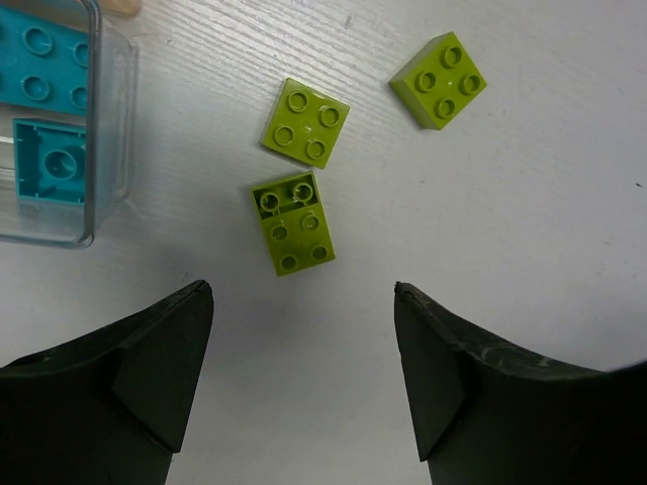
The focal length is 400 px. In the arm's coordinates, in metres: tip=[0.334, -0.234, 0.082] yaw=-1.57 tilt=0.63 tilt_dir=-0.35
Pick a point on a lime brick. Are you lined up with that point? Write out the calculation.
Lime brick: pixel (288, 202)
Where the gripper would land if lowered vertically: (281, 250)
Error right in the picture: about 0.005 m
Error up in the picture: about 0.023 m
Picture right, in the arm's axes = (cos(yaw), sin(yaw)) = (cos(-1.57), sin(-1.57)) = (0.001, -1.000)
Picture up, in the arm's axes = (-sin(yaw), cos(yaw)) = (1.000, 0.001)
Move = error right * picture right + error up * picture up = 0.005 * (0.001, -1.000) + 0.023 * (1.000, 0.001) = (0.023, -0.005) m
Goal = tip + move = (0.334, -0.234) + (0.023, -0.005) = (0.357, -0.239) m
Length of the move = sqrt(0.023^2 + (-0.005)^2) = 0.024 m
Lined up (within 0.02 m)? 0.024 >= 0.02, so no
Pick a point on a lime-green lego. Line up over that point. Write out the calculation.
Lime-green lego: pixel (441, 80)
Where the gripper would land if lowered vertically: (281, 250)
Error right in the picture: about 0.077 m
Error up in the picture: about 0.080 m
Picture right, in the arm's axes = (cos(yaw), sin(yaw)) = (cos(-1.57), sin(-1.57)) = (0.001, -1.000)
Picture up, in the arm's axes = (-sin(yaw), cos(yaw)) = (1.000, 0.001)
Move = error right * picture right + error up * picture up = 0.077 * (0.001, -1.000) + 0.080 * (1.000, 0.001) = (0.080, -0.077) m
Goal = tip + move = (0.334, -0.234) + (0.080, -0.077) = (0.414, -0.311) m
Length of the move = sqrt(0.080^2 + (-0.077)^2) = 0.111 m
Lined up before the move (within 0.02 m)? 0.111 >= 0.02, so no
